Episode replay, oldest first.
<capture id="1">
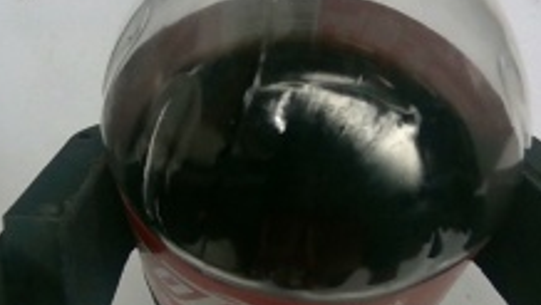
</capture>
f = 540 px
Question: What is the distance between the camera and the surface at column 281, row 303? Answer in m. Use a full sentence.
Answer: In this image, the depth of the surface at column 281, row 303 is roughly 0.071 m.

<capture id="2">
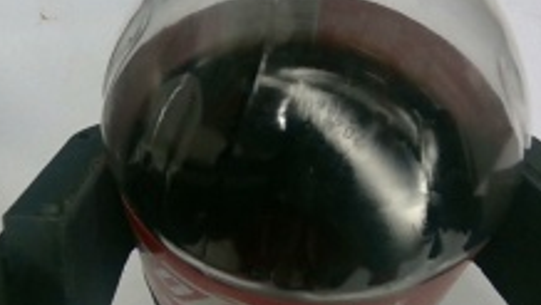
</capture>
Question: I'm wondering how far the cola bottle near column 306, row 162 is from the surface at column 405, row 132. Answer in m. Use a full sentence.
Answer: The 3D distance between the surface at column 405, row 132 and the cola bottle near column 306, row 162 comes to 0.013 m.

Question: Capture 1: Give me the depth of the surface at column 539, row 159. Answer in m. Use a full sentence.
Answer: Looking through the camera, the surface at column 539, row 159 is about 0.091 m away.

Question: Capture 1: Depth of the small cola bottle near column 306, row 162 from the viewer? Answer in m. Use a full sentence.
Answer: The small cola bottle near column 306, row 162 has a depth from the camera of 0.066 m.

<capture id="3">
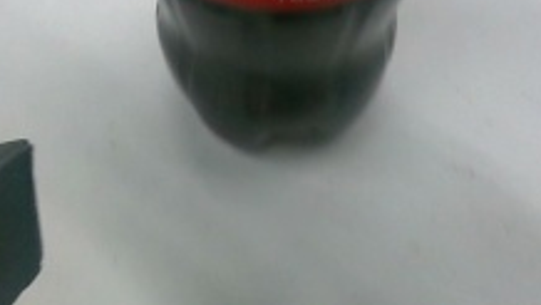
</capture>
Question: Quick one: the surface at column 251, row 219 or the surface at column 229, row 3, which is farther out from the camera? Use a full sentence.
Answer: Between the surface at column 229, row 3 and the surface at column 251, row 219, the more distant from the lens is the surface at column 251, row 219.

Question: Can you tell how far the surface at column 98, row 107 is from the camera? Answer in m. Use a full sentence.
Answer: The surface at column 98, row 107 appears at a camera distance of 0.155 m.

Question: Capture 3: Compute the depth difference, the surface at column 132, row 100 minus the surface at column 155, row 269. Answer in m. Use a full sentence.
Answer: The range offset of the surface at column 132, row 100 beyond the surface at column 155, row 269 is 0.022 m.

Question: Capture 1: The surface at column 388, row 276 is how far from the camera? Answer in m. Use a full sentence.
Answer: From where the picture was taken, the surface at column 388, row 276 is about 0.070 m away.

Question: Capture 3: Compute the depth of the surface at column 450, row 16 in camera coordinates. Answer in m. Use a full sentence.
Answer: Seen from the camera, the surface at column 450, row 16 lies at a depth of 0.172 m.

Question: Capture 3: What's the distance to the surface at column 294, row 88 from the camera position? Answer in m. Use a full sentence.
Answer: The surface at column 294, row 88 appears at a camera distance of 0.117 m.

